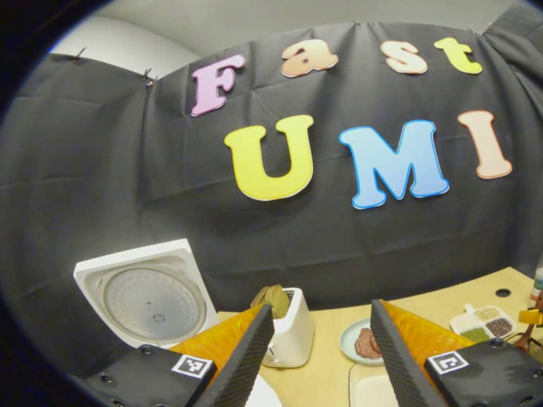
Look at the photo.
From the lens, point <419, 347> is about 6.7 cm away.
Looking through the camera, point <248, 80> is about 86.2 cm away.
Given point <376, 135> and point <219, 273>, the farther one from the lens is point <219, 273>.
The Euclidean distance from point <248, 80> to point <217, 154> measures 40.1 cm.
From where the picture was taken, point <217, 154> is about 88.9 cm away.
